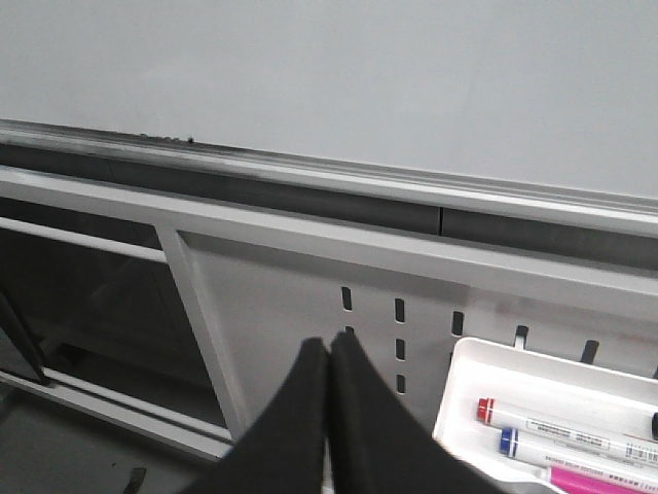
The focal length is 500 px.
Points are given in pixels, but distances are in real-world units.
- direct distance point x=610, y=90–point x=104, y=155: 31 centimetres.
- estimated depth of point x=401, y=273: 33 centimetres.
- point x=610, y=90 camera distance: 22 centimetres.
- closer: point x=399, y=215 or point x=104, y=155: Point x=399, y=215.
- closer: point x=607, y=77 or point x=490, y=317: Point x=607, y=77.
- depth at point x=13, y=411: 118 centimetres.
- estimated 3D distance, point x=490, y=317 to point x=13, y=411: 125 centimetres.
